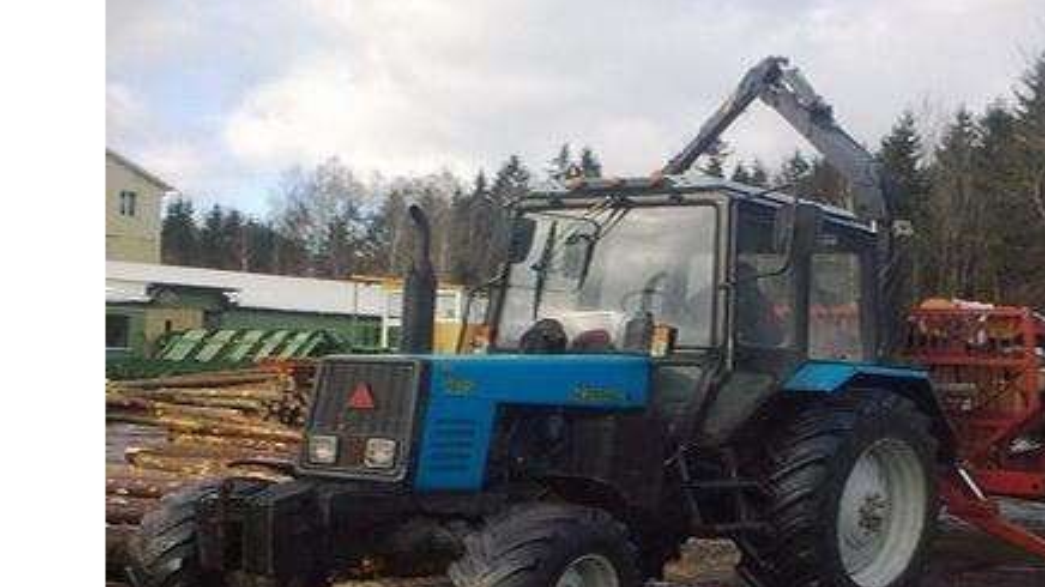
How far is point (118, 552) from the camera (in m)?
4.639
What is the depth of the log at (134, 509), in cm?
488.5
